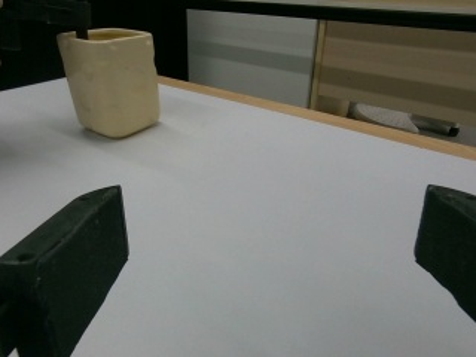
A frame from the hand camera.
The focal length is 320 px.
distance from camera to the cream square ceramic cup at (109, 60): 0.330 meters.
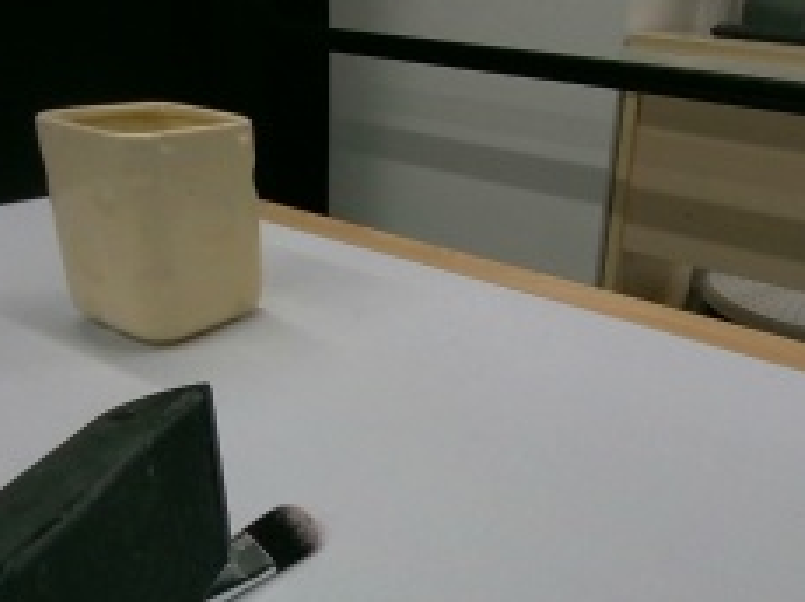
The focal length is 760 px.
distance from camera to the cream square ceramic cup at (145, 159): 0.349 meters.
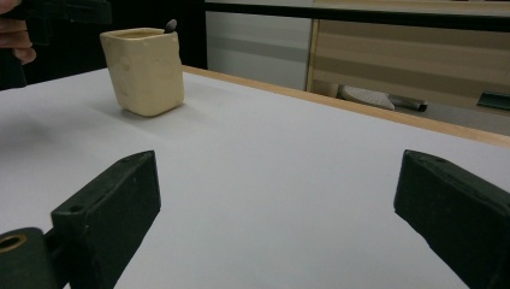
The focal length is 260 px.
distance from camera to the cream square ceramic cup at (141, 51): 0.327 meters.
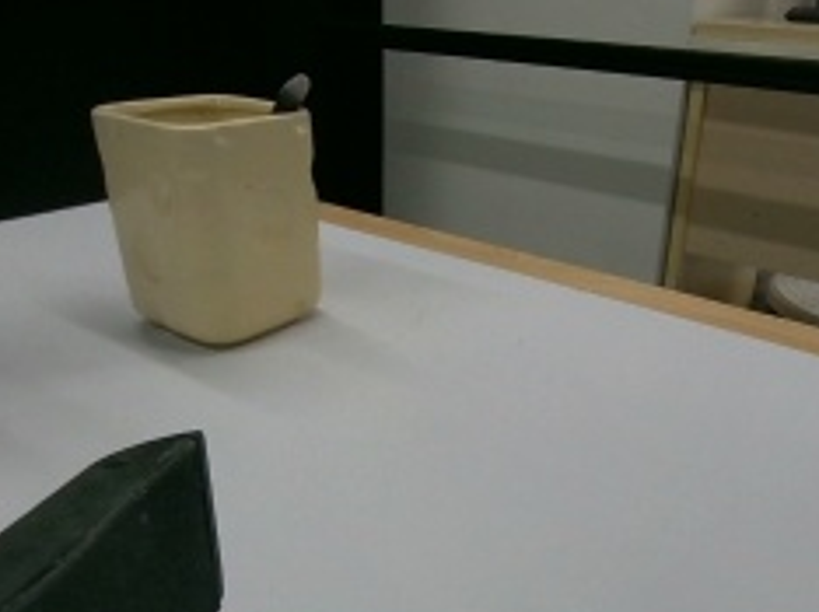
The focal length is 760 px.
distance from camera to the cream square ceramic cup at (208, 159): 0.338 meters.
